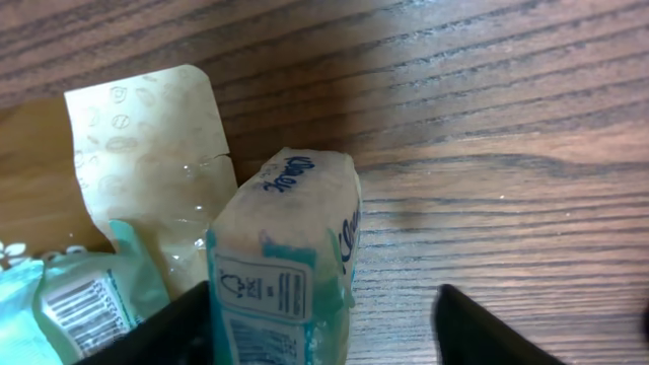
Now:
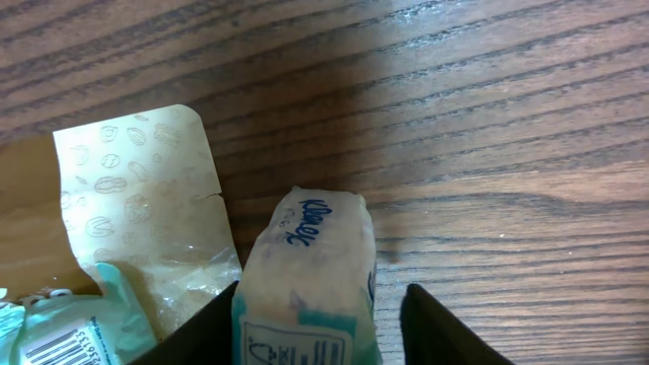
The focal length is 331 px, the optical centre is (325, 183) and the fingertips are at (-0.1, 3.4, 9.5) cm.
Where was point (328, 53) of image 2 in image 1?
[334, 11]
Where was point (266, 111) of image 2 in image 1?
[273, 71]
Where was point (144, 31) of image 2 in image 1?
out of view
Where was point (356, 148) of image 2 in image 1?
[361, 108]
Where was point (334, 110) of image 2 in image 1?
[339, 69]
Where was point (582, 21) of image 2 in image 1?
out of view
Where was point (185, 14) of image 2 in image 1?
out of view
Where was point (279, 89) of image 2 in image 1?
[285, 49]
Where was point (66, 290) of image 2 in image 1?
[81, 247]
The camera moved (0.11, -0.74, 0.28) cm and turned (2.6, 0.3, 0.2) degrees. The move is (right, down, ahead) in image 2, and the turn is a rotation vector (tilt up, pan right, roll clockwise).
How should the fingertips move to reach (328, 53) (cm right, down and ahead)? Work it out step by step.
Same point in image 1: (334, 11)
Lens distortion: small
With the camera's turn undone = (334, 11) rotated by (-2.6, -0.3, -0.2) degrees = (332, 30)
Disparity in y = 30 − 53 = -23 px
Pixels from centre = 30 − 183 = -153 px
Depth = (focal length × move down − pixels from centre × move ahead) ÷ disparity = (331 × (-0.74) − (-153) × 0.28) ÷ (-23) = (-244.94 − (-42.84)) ÷ (-23) = -202.1 ÷ (-23) = 8.8 cm
Right of the camera = (x − centre x) × depth ÷ focal length = (328 − 325) × 8.8 ÷ 331 = 0.1 cm
Down from the camera = (y − centre y) × depth ÷ focal length = (53 − 183) × 8.8 ÷ 331 = -3.5 cm
From the fingertips = (right, down, depth) − fingertips = (0.1, -3.5, 8.8) − (-0.1, 3.4, 9.5) = (0.2, -6.9, -0.7) cm
Between the fingers? no
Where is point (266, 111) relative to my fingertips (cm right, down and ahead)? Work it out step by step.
Same point in image 1: (273, 71)
Lens distortion: small
With the camera's turn undone = (273, 71) rotated by (-2.6, -0.3, -0.2) degrees = (272, 88)
Disparity in y = 88 − 111 = -23 px
Pixels from centre = 88 − 183 = -95 px
Depth = (focal length × move down − pixels from centre × move ahead) ÷ disparity = (331 × (-0.74) − (-95) × 0.28) ÷ (-23) = (-244.94 − (-26.6)) ÷ (-23) = -218.34 ÷ (-23) = 9.5 cm
Right of the camera = (x − centre x) × depth ÷ focal length = (266 − 325) × 9.5 ÷ 331 = -1.7 cm
Down from the camera = (y − centre y) × depth ÷ focal length = (111 − 183) × 9.5 ÷ 331 = -2.1 cm
From the fingertips = (right, down, depth) − fingertips = (-1.7, -2.1, 9.5) − (-0.1, 3.4, 9.5) = (-1.6, -5.5, 0.0) cm
Between the fingers? no
